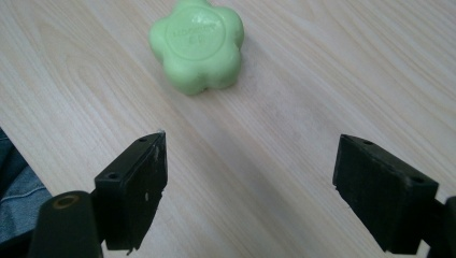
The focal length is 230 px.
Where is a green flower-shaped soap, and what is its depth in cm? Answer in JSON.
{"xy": [195, 37], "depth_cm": 14.8}
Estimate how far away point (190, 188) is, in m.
0.17
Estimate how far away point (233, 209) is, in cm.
16.4
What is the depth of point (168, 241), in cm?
15.9
